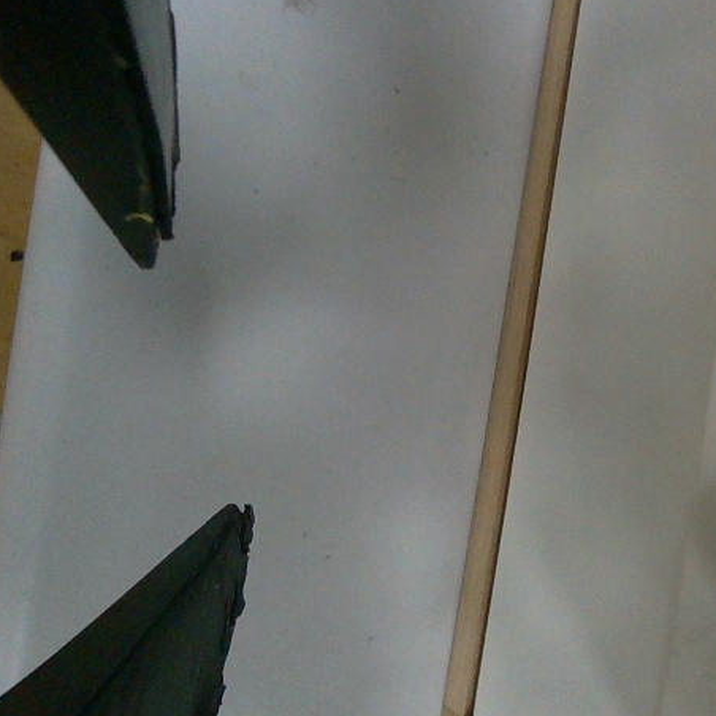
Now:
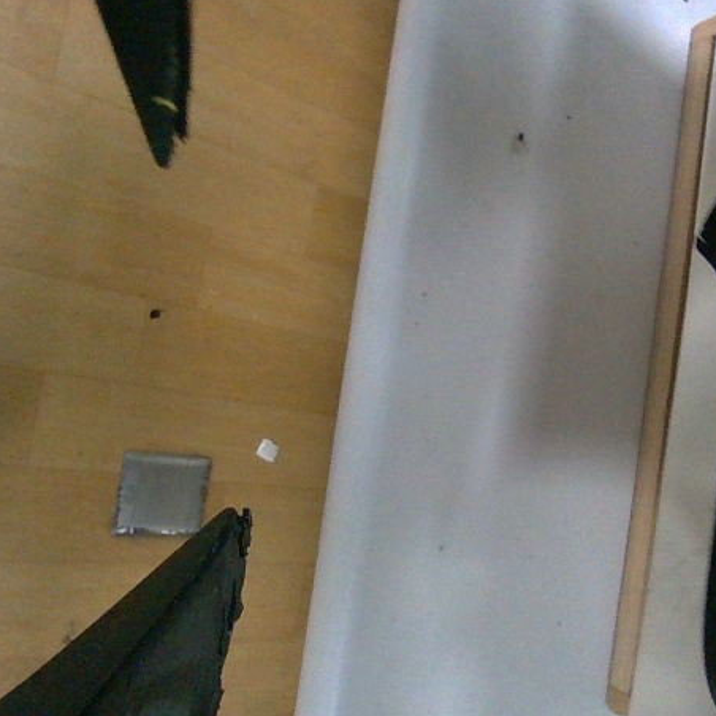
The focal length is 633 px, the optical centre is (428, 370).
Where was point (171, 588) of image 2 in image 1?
on the gripper
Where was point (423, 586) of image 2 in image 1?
hidden
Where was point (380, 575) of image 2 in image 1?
hidden
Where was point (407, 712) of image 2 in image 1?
out of view
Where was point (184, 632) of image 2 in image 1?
on the gripper
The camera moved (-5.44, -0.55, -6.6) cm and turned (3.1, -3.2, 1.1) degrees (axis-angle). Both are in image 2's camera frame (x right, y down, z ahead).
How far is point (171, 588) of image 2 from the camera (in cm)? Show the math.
Same point in image 1: it moves with the camera, so can't triangulate
Estimated depth ~ 8.1 cm
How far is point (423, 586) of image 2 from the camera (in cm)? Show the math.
Same point in image 1: hidden, so can't triangulate
Estimated depth ~ 25.5 cm
